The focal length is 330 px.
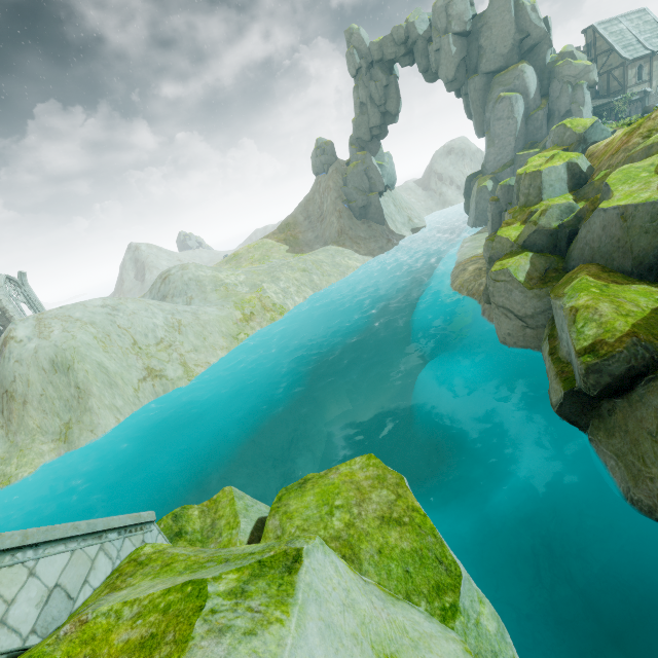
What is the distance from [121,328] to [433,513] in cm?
2618

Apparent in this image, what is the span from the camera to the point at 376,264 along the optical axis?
47500 mm

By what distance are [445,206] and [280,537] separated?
78.2 m

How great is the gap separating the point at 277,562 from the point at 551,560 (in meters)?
10.7

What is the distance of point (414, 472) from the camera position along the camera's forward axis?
1777 cm

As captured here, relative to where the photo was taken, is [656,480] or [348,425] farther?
[348,425]

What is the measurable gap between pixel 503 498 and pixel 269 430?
1777 centimetres

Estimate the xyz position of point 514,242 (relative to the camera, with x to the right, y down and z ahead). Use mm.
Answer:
(9712, -4547, 17219)

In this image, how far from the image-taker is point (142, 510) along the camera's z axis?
19609mm

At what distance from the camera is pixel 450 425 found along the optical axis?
18.5m

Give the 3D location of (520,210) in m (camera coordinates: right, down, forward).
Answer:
(11.10, -6.87, 19.05)

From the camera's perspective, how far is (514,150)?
136 ft

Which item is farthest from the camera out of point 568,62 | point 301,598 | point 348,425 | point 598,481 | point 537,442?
point 568,62

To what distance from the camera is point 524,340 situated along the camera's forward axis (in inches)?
645

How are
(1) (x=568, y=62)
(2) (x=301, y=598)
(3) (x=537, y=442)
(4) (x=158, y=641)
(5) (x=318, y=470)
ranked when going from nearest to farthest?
(4) (x=158, y=641), (2) (x=301, y=598), (3) (x=537, y=442), (5) (x=318, y=470), (1) (x=568, y=62)

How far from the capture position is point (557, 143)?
24.7 meters

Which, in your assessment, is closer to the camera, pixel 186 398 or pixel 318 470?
pixel 318 470

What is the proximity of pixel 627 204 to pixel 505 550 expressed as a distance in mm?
12963

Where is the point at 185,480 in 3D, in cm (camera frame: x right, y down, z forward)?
(-937, 991, 2150)

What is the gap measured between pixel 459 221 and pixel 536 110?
3050 centimetres

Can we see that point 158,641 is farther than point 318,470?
No

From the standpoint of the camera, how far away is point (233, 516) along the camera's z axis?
23.9ft

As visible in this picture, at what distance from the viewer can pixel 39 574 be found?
12.6 ft
